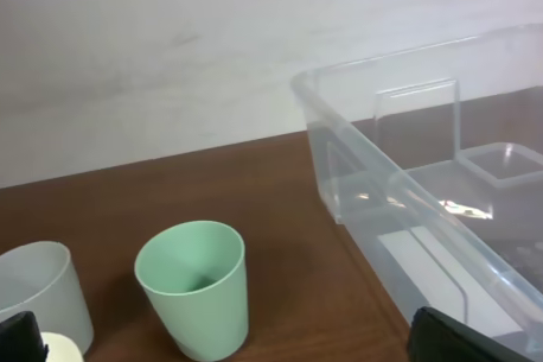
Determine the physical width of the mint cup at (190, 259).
6 cm
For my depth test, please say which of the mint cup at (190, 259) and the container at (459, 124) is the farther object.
the container
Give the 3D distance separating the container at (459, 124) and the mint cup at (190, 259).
35 cm
